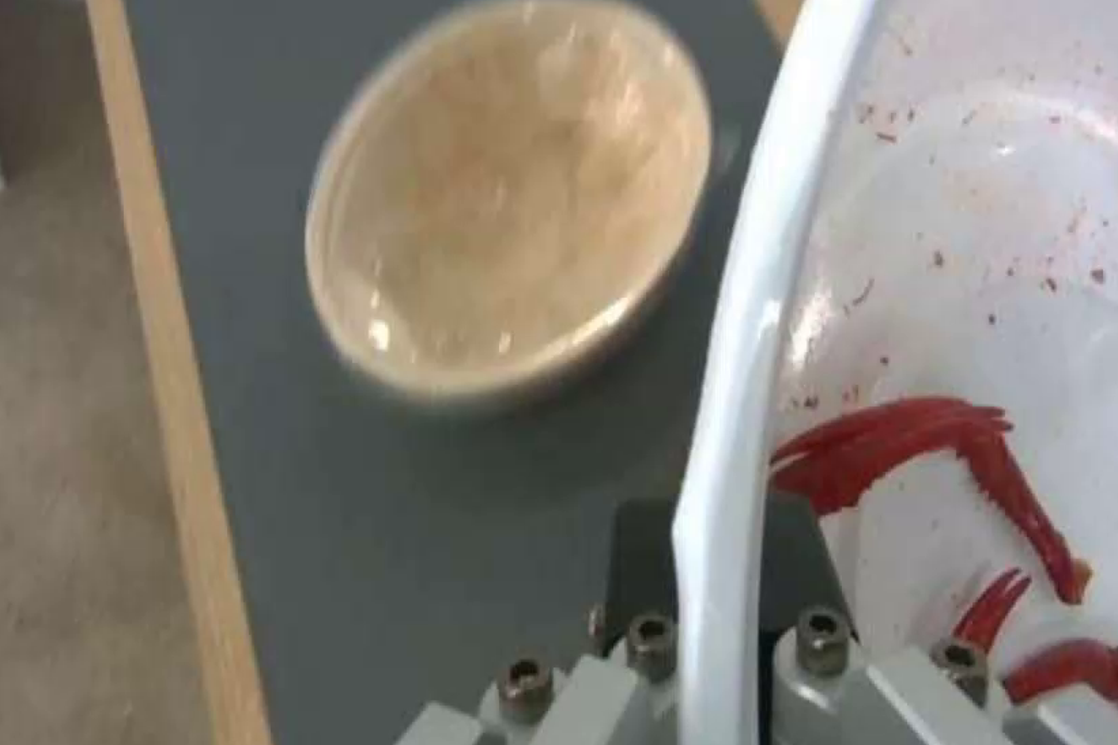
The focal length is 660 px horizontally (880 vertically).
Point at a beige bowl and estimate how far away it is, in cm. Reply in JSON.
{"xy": [502, 186], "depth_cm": 36.1}
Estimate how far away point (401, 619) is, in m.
0.29
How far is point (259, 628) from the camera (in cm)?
28.3
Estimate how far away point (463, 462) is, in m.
0.32
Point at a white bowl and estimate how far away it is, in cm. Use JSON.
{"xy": [1083, 199], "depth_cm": 16.4}
